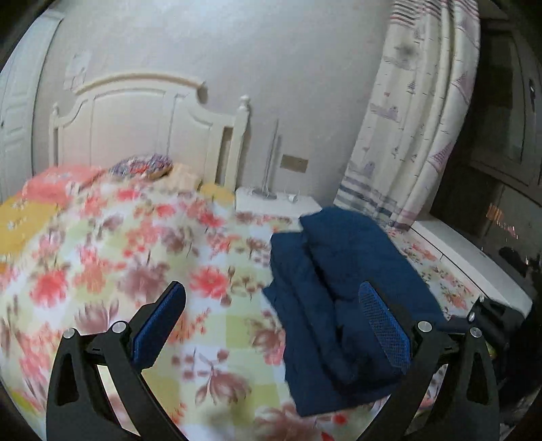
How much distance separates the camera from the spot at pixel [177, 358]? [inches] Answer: 7.5
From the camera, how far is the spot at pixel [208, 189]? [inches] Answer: 43.3
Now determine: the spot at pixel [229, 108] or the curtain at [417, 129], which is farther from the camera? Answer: spot at pixel [229, 108]
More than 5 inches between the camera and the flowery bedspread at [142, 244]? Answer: yes
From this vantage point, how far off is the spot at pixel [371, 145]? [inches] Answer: 39.3
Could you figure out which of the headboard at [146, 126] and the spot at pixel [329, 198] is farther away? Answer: spot at pixel [329, 198]
